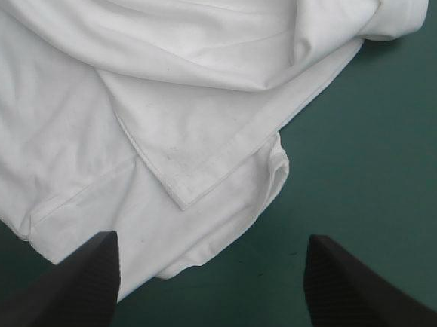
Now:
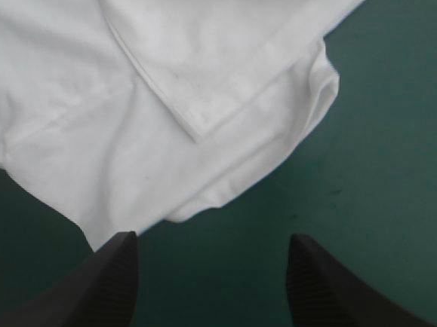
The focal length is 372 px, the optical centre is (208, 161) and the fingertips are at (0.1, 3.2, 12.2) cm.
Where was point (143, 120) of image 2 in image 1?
[141, 193]
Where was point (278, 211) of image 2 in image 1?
[248, 269]
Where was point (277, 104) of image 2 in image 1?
[245, 181]
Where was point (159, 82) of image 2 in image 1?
[155, 162]
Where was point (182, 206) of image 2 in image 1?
[170, 264]
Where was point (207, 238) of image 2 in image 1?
[191, 293]
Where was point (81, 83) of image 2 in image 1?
[94, 166]
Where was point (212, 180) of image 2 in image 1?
[195, 242]
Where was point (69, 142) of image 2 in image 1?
[82, 214]
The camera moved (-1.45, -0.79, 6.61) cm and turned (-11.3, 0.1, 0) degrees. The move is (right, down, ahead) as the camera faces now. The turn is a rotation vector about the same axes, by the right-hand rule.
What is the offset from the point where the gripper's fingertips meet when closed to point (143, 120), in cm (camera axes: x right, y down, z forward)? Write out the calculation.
In image 1: (141, 193)
Lens distortion: small
Corrected for the turn = (141, 193) rotated by (11.3, -0.1, 0) degrees = (140, 119)
Parallax in x = 140 - 143 = -3 px, too small to triangulate
Estimated depth: about 26.4 cm
Right of the camera = (x - centre x) * depth / focal length = (143 - 208) * 26.4 / 372 = -4.6 cm
Down from the camera = (y - centre y) * depth / focal length = (120 - 161) * 26.4 / 372 = -2.9 cm
From the fingertips = (right, down, depth) - fingertips = (-4.6, -2.9, 26.4) - (0.1, 3.2, 12.2) = (-4.7, -6.1, 14.2) cm
Between the fingers? no
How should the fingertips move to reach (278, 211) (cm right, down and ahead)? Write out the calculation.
In image 1: (248, 269)
Lens distortion: small
Corrected for the turn = (248, 269) rotated by (11.3, -0.1, 0) degrees = (246, 193)
Parallax in x = 246 - 278 = -32 px
Pixels from centre = 246 - 208 = 38 px
Depth = (focal length * move right - pixels from centre * move ahead) / parallax = (372 * (-1.45) - 38 * 6.61) / (-32) = (-539.4 - 251.18) / (-32) = -790.58 / (-32) = 24.7 cm
Right of the camera = (x - centre x) * depth / focal length = (278 - 208) * 24.7 / 372 = 4.6 cm
Down from the camera = (y - centre y) * depth / focal length = (211 - 161) * 24.7 / 372 = 3.3 cm
From the fingertips = (right, down, depth) - fingertips = (4.6, 3.3, 24.7) - (0.1, 3.2, 12.2) = (4.5, 0.1, 12.5) cm
Between the fingers? no
